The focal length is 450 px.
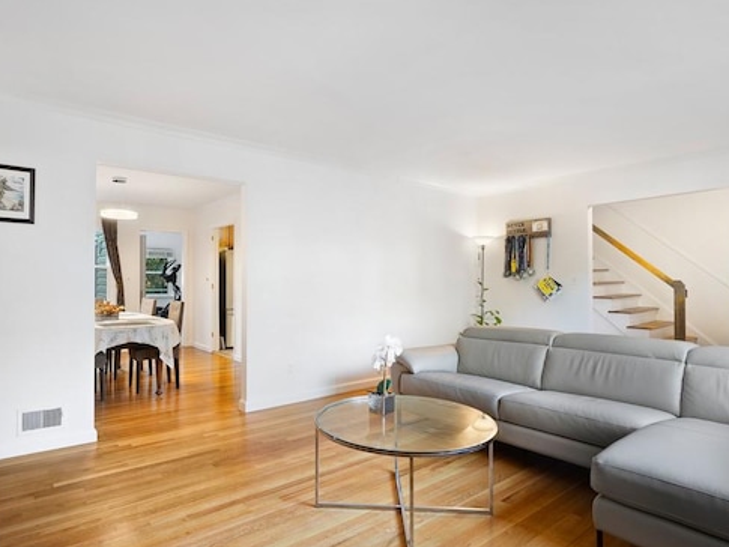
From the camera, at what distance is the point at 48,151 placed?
301cm

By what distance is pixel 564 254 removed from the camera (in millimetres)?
5598

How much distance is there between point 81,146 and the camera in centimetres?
316

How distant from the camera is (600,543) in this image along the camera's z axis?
6.62ft

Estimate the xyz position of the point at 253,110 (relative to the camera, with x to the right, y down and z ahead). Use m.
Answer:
(-0.82, -1.19, 3.25)

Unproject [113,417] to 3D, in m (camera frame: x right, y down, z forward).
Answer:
(-2.21, 1.26, 3.76)

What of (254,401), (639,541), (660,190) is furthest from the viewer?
(660,190)

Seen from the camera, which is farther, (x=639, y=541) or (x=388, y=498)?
(x=388, y=498)

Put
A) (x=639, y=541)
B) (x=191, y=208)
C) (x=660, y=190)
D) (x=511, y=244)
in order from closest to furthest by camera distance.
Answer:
(x=639, y=541) < (x=660, y=190) < (x=511, y=244) < (x=191, y=208)

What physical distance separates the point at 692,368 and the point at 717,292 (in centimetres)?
403

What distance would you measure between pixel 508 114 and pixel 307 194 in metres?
2.03

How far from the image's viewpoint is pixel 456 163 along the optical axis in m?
4.86

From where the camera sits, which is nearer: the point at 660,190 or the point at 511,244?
the point at 660,190

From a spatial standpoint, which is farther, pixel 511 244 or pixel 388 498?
pixel 511 244

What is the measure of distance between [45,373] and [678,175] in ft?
19.0

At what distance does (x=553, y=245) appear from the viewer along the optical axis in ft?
18.7

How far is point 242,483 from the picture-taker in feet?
8.55

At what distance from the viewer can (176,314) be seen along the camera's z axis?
18.4ft

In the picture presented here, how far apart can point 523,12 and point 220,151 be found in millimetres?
2673

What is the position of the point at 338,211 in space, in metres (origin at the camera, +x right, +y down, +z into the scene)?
(-0.29, -0.67, 4.89)

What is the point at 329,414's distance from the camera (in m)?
2.63

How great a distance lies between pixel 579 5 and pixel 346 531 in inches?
105

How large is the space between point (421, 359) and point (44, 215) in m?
3.02
